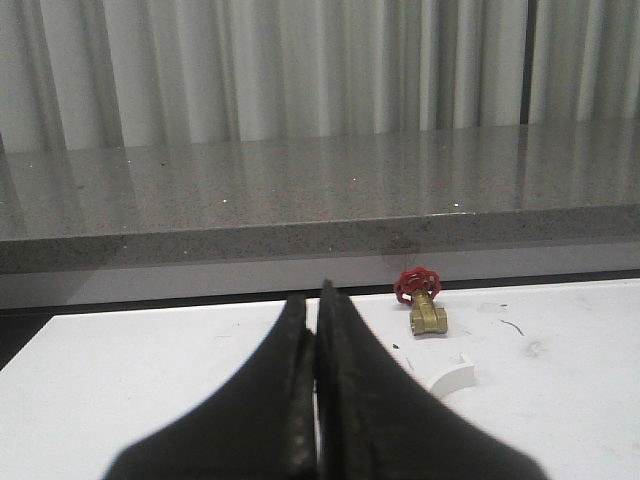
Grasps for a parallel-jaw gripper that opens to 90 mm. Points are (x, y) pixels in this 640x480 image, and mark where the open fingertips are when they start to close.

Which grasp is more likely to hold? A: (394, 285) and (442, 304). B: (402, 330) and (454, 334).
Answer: B

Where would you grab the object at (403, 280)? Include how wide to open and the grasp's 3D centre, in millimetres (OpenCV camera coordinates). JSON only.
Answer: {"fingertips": [[400, 313], [456, 323]], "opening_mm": 59, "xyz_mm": [112, 105, 516]}

